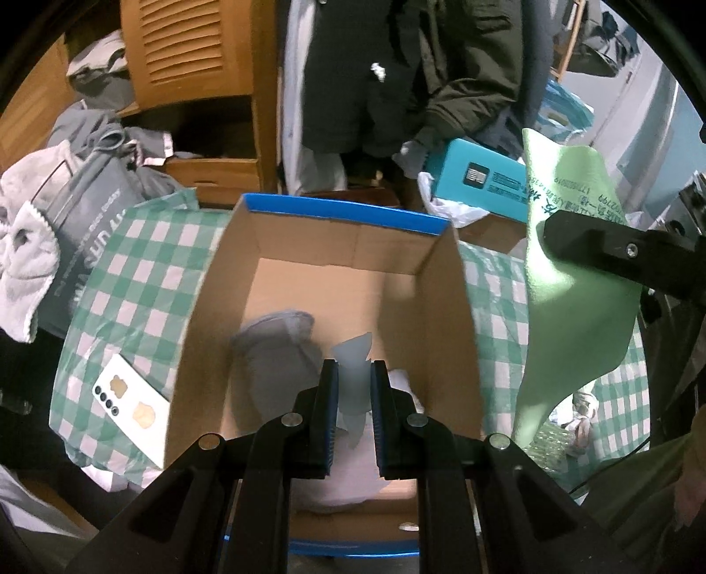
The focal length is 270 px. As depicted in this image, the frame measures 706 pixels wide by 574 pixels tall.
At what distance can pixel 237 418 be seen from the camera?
24.8cm

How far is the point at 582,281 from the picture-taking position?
78mm

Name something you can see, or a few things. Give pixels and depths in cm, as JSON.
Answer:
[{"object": "green cloth", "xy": [569, 282], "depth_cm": 8.1}, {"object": "open cardboard box", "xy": [446, 309], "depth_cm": 25.7}, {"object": "green-and-white checked sheet", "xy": [133, 273], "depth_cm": 30.7}]

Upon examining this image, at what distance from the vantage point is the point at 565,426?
268 mm

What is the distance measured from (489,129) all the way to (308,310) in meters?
0.520

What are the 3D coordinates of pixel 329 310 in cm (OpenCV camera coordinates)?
(-2.6, 1.6, 32.3)

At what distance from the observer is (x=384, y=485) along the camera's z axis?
218mm

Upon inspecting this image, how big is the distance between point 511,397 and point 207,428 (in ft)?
1.170

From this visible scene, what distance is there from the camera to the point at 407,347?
0.311 metres

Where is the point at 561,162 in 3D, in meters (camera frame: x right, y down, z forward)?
(0.099, -0.063, 0.086)

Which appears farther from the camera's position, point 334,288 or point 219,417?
point 334,288

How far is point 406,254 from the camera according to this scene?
319 millimetres

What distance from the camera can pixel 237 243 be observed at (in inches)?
10.31

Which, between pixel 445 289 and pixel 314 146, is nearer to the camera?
pixel 445 289

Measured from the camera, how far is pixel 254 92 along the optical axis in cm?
47.1

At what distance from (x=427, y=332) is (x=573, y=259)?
226 mm

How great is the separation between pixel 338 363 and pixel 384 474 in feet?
0.200

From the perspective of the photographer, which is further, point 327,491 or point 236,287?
point 236,287
